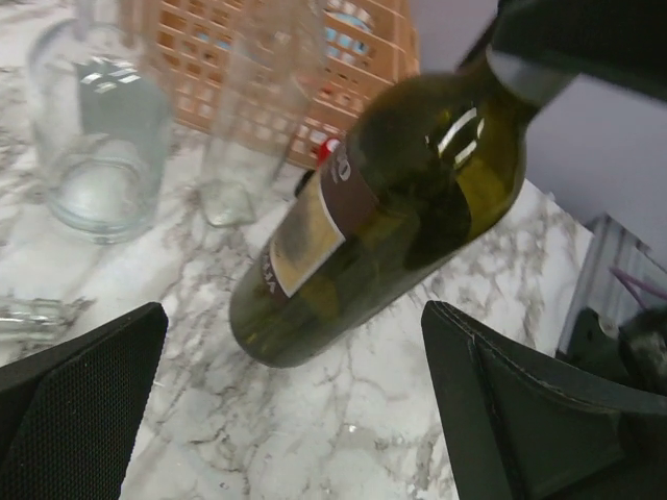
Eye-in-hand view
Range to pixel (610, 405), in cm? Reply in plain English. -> The range from the camera to pixel (610, 405) is 6.7 centimetres.
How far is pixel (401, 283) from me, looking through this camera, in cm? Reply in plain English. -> From where the picture was taken, pixel (401, 283) is about 21.1 centimetres away.
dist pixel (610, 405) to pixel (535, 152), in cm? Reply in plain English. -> Pixel (610, 405) and pixel (535, 152) sit about 72.1 centimetres from each other.
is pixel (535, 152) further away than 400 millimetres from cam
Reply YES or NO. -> YES
